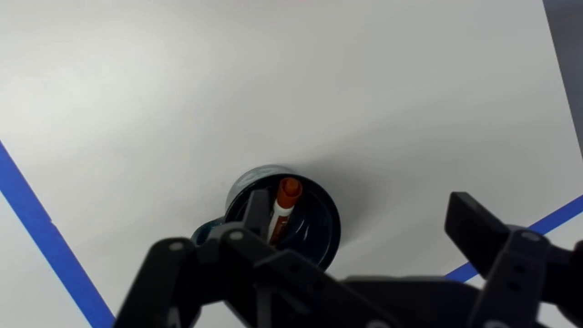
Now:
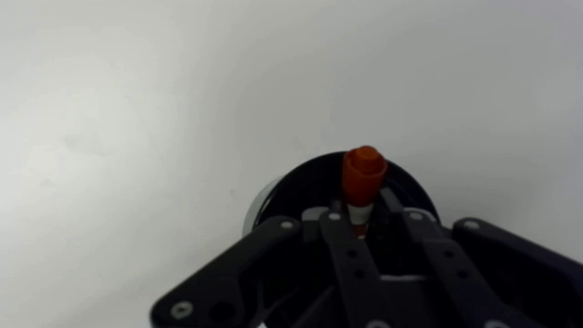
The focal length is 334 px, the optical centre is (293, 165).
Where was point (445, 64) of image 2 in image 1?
[387, 91]
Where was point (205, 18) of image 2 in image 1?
[204, 61]
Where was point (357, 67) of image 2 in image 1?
[317, 95]
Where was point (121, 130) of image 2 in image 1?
[148, 143]
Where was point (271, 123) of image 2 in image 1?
[252, 137]
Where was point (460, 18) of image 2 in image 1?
[404, 53]
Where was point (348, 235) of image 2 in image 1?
on the gripper
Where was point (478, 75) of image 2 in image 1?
[413, 99]
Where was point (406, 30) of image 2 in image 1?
[359, 64]
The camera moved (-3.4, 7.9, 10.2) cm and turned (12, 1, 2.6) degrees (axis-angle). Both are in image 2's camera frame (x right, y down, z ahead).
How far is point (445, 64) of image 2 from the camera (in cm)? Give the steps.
In image 1: (387, 91)
Lens distortion: small
With the camera's turn undone = (387, 91) rotated by (-12, -1, -2.6) degrees = (377, 158)
Disparity in y = 158 - 64 = 94 px
Pixels from centre = 158 - 165 = -7 px
Depth = (focal length * move down - pixels from centre * move ahead) / disparity = (334 * 7.9 - (-7) * 10.2) / 94 = (2638.6 - (-71.4)) / 94 = 2710 / 94 = 28.8 cm
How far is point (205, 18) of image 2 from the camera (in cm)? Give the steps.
In image 1: (204, 61)
Lens distortion: small
With the camera's turn undone = (204, 61) rotated by (-12, -1, -2.6) degrees = (198, 138)
Disparity in y = 138 - 18 = 120 px
Pixels from centre = 138 - 165 = -27 px
Depth = (focal length * move down - pixels from centre * move ahead) / disparity = (334 * 7.9 - (-27) * 10.2) / 120 = (2638.6 - (-275.4)) / 120 = 2914 / 120 = 24.3 cm
